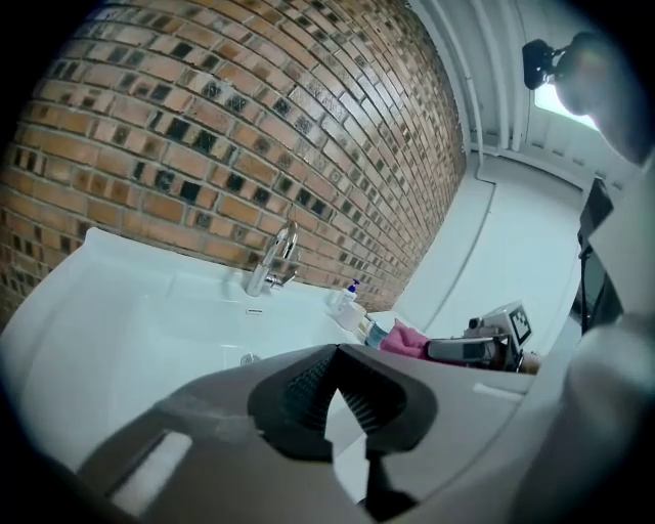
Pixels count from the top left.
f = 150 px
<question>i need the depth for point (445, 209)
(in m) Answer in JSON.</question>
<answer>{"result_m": 1.224}</answer>
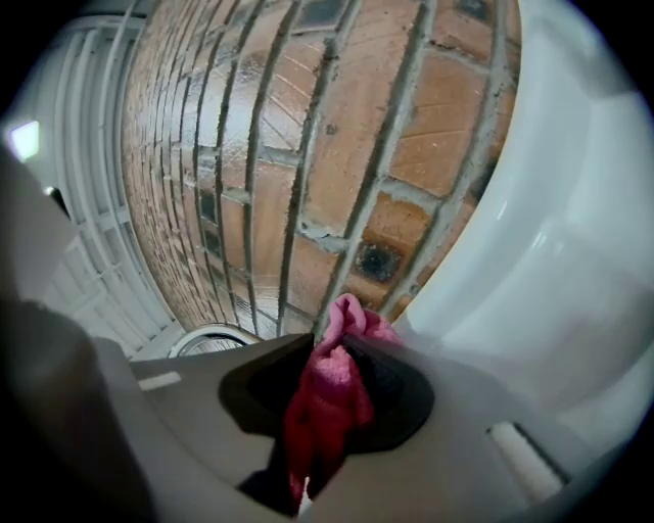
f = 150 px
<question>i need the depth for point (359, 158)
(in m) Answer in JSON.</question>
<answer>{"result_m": 0.106}</answer>
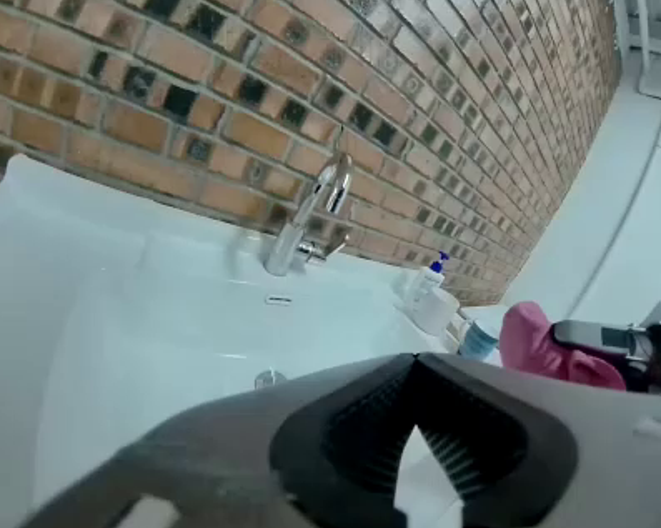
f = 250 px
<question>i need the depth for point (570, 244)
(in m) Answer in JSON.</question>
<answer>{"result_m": 0.959}</answer>
